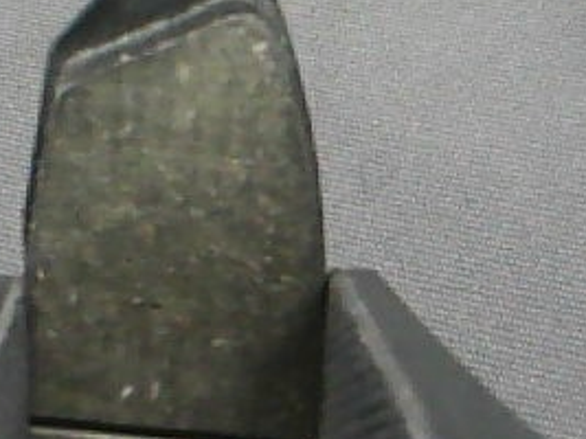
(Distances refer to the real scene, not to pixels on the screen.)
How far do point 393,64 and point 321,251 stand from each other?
0.946 ft

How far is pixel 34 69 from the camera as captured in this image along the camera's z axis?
1.344 feet

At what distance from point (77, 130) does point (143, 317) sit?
0.022 meters

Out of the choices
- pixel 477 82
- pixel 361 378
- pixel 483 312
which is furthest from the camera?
pixel 477 82

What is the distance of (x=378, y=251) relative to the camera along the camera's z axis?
1.231 ft

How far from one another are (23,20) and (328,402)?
13.12 inches

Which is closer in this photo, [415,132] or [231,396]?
[231,396]

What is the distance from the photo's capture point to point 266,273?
0.121 m

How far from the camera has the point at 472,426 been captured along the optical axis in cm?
9.2

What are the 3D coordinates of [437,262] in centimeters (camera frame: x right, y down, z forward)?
(4.7, 1.4, 37.3)

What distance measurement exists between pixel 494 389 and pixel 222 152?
0.837 feet

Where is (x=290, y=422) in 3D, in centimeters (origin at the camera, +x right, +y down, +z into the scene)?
(-0.1, 2.2, 12.5)

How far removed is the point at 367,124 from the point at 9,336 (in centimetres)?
30.1

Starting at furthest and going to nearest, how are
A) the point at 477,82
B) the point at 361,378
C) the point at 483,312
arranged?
the point at 477,82 > the point at 483,312 > the point at 361,378

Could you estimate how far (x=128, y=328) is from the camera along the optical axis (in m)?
0.119

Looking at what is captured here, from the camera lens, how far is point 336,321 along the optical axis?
11.6cm

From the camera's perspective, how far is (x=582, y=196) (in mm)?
380

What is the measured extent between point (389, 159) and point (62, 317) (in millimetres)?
279

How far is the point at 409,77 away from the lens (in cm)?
40.2

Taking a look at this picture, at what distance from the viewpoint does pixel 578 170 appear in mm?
384

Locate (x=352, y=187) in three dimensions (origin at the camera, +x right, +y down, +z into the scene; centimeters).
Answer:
(2.0, -1.1, 38.5)

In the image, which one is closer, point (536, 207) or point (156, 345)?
point (156, 345)

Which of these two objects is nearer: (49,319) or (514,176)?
(49,319)
